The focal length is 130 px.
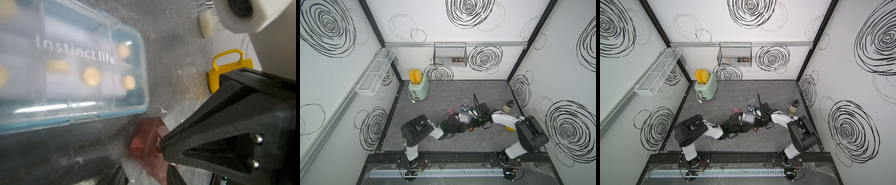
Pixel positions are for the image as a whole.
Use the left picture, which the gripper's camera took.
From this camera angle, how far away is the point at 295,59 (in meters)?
0.081

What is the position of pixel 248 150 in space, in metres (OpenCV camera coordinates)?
(0.072, 0.039, 0.091)

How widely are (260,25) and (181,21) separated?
8.54 inches

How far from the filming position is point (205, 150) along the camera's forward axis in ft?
0.352

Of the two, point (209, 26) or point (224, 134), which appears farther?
point (209, 26)

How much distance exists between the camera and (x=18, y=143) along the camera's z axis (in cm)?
5.9

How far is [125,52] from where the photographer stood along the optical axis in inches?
4.33

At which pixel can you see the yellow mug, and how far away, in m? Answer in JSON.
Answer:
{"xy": [215, 76], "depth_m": 0.341}

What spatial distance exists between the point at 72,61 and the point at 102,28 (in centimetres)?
2.9

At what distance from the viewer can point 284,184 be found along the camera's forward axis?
0.275 ft

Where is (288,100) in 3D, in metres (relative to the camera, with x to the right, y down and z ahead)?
(0.079, 0.004, 0.074)

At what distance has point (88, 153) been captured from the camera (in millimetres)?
84

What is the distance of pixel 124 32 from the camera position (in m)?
0.103

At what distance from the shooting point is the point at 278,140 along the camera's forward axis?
3.01 inches

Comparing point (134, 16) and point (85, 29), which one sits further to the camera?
point (134, 16)

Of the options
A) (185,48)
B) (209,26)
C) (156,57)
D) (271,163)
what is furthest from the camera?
(209,26)

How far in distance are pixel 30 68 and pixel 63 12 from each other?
33mm

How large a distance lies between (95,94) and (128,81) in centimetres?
3.1
